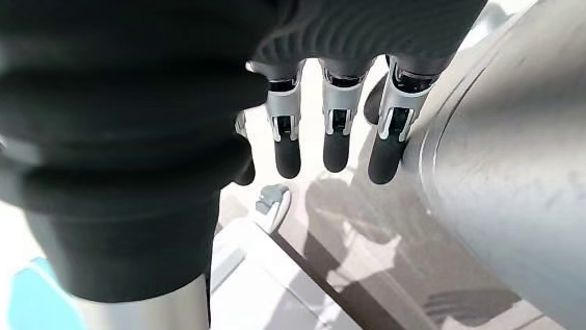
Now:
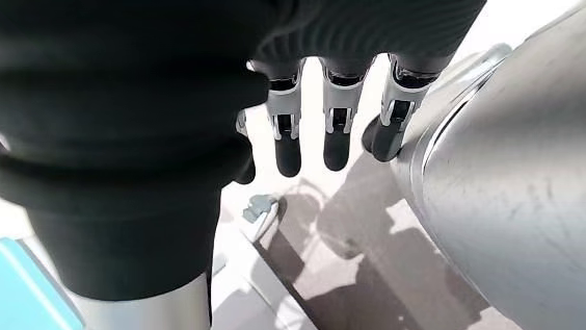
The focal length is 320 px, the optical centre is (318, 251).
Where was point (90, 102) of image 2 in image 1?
on the gripper
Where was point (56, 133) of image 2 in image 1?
on the gripper
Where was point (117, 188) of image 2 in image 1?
on the gripper
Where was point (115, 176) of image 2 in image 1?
on the gripper
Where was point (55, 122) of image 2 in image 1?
on the gripper
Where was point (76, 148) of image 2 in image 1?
on the gripper
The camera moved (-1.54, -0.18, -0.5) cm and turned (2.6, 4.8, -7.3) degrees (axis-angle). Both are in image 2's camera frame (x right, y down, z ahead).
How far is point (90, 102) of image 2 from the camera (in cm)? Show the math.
Same point in image 1: it moves with the camera, so can't triangulate
Depth by eye ≈ 3.6 cm
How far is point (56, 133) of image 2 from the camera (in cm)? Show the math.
Same point in image 1: it moves with the camera, so can't triangulate
Depth by eye ≈ 3.8 cm
